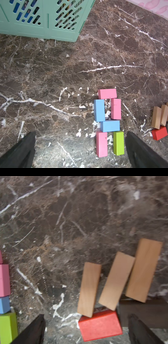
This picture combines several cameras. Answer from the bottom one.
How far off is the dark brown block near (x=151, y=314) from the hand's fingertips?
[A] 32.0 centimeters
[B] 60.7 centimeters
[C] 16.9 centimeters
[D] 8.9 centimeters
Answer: D
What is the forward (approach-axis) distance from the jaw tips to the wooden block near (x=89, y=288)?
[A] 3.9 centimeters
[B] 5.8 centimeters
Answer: B
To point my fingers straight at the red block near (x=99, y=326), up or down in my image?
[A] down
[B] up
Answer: A
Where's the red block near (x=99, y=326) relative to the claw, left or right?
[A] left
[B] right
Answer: B
